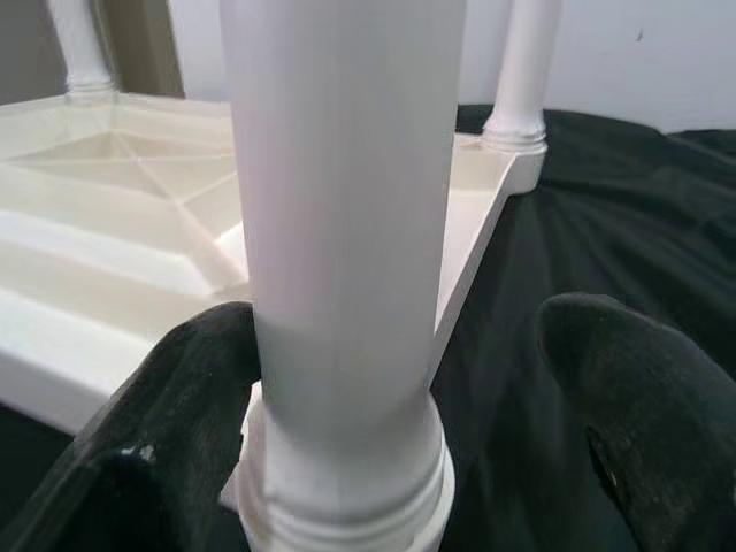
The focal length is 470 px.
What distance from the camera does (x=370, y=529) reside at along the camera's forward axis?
3.36 inches

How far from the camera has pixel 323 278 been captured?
0.071m

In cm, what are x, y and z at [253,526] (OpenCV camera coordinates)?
(-2.2, 5.0, 9.0)

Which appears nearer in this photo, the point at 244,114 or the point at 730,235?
the point at 244,114

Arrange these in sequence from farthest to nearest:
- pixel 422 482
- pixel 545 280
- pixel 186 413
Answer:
pixel 545 280, pixel 422 482, pixel 186 413

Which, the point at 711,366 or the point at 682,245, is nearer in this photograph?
the point at 711,366

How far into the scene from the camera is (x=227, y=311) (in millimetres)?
83

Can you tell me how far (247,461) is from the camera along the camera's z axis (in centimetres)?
9.6

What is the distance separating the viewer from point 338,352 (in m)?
0.077

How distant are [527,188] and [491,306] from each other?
0.582 ft

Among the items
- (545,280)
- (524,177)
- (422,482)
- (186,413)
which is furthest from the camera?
(524,177)

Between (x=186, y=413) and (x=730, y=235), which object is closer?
(x=186, y=413)

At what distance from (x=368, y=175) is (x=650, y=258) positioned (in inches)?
12.05

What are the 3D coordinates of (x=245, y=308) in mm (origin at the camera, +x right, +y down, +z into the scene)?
(-23, 7, 88)

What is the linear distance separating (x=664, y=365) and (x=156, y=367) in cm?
7.2

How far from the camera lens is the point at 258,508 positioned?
0.090 metres

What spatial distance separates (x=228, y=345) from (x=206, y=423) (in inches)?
0.54

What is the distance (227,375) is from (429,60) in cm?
5.6

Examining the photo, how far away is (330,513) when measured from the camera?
0.085 meters

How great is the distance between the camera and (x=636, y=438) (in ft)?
0.225

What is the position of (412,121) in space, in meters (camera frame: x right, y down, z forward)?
(0.006, -0.021, 0.065)

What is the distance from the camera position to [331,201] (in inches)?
2.63
